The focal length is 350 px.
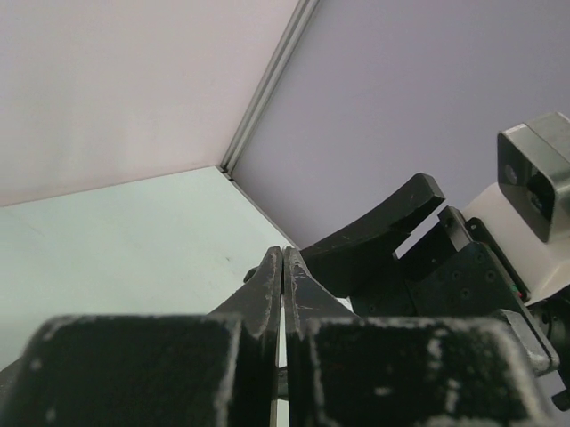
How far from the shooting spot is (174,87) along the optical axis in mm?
611

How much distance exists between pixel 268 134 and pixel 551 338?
2.365 ft

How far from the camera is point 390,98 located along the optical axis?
0.666 m

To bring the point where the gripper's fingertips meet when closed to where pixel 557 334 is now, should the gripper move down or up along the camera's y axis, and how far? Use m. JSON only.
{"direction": "down", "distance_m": 0.050}

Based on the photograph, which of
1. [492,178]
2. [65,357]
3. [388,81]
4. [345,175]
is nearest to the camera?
[65,357]

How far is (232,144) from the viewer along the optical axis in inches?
34.45

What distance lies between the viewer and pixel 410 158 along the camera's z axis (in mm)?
675

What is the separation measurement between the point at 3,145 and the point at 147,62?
0.754 ft

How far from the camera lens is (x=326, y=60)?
2.344 ft

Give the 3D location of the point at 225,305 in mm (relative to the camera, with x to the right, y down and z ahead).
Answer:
(-16, 23, 90)

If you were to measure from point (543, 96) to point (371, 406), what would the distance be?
67.7cm

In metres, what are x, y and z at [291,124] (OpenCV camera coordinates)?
(0.008, -0.209, 0.797)

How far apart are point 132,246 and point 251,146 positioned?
1.350ft

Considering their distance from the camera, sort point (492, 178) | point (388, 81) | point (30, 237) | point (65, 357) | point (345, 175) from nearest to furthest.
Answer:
1. point (65, 357)
2. point (30, 237)
3. point (492, 178)
4. point (388, 81)
5. point (345, 175)

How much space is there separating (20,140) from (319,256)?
1.600ft

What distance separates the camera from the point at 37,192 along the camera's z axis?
551 millimetres

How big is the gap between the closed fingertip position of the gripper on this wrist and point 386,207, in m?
0.084

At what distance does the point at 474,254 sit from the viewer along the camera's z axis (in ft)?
0.535

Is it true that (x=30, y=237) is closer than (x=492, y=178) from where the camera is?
Yes

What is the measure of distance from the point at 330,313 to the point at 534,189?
0.380ft

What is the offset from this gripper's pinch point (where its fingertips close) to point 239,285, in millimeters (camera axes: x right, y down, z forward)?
(-86, 107, 478)

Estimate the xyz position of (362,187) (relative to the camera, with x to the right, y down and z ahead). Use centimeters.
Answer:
(15.9, -6.2, 74.1)

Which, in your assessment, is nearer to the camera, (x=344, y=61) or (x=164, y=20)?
(x=164, y=20)

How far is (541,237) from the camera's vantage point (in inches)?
5.93

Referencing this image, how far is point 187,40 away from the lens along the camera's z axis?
1.847 feet

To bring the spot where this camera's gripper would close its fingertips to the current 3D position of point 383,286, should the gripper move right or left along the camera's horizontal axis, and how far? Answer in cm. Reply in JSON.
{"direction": "right", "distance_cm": 6.0}

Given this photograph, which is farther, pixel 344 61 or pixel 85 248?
pixel 344 61
